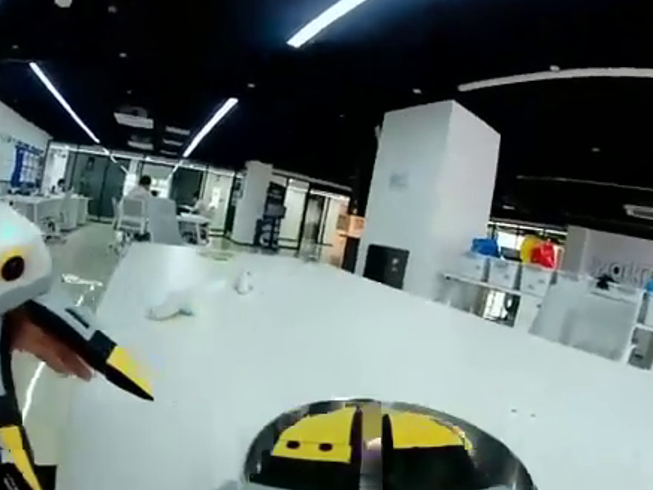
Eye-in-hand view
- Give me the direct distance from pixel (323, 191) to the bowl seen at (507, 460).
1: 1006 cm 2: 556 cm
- 2
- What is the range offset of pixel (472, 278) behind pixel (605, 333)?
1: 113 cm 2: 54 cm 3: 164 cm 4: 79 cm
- 3
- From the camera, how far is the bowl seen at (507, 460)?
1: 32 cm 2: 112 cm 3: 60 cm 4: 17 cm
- 4
